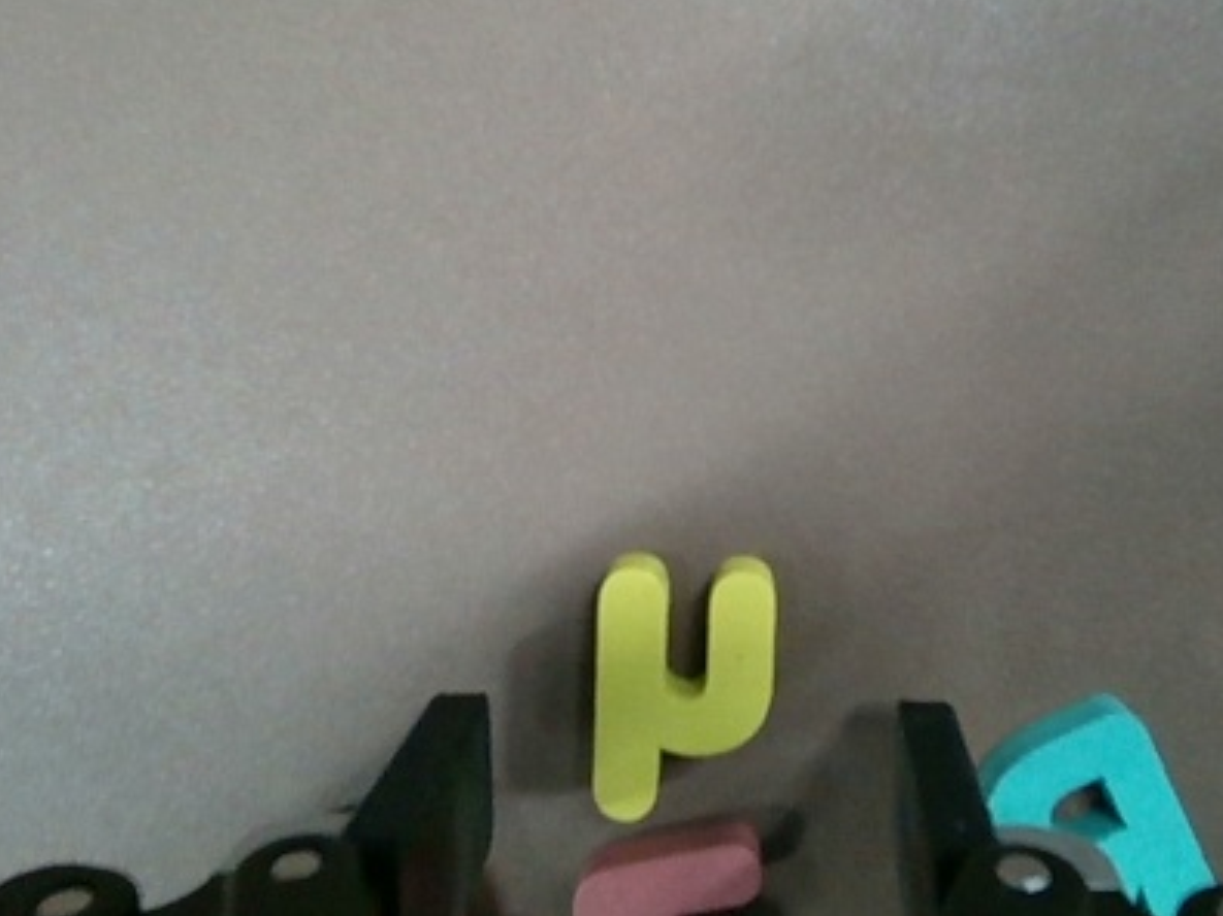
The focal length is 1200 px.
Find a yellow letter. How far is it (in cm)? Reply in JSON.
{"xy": [654, 713], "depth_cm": 15.6}
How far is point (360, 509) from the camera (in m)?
0.160
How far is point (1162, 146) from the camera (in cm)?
15.9
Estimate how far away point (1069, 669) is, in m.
0.164
